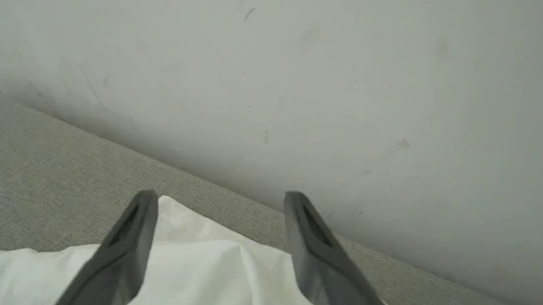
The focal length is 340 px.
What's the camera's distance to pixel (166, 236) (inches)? About 10.3 inches
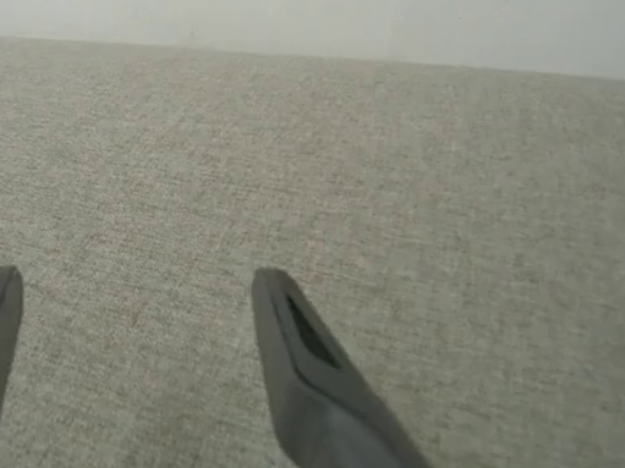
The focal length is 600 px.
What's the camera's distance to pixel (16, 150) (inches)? About 8.1 inches
